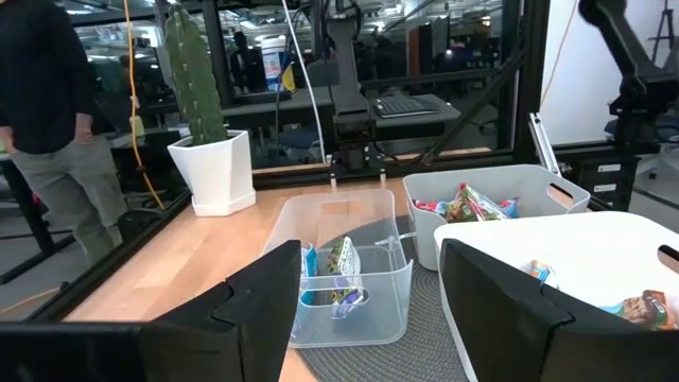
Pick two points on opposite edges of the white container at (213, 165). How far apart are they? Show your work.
Actual size ≈ 13.6 cm
Opposite edges: (208, 144), (219, 216)
Size in pixels = √((219 − 208)² + (216 − 144)²) = 73 px
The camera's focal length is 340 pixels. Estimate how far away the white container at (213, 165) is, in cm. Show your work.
Distance from the camera = focal length × actual size / size in pixels = 340 × 13.6 / 73 = 63.3 cm
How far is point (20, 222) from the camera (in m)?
3.218
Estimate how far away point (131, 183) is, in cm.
195.8
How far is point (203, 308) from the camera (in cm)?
6.2
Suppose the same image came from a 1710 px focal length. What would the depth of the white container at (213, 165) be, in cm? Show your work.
Distance from the camera = focal length × actual size / size in pixels = 1710 × 13.6 / 73 = 318.6 cm
